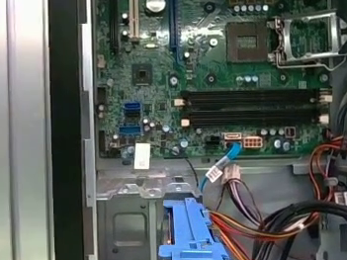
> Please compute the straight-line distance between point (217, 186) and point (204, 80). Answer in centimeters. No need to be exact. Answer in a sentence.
As the crow flies, point (217, 186) to point (204, 80) is 11 centimetres.
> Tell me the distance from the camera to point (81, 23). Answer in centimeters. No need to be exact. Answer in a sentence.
The camera sees point (81, 23) at a depth of 26 centimetres.
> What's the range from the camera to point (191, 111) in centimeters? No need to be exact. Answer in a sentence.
The camera sees point (191, 111) at a depth of 40 centimetres.
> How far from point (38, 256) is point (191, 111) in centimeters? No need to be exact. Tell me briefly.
Straight-line distance, point (191, 111) to point (38, 256): 23 centimetres.
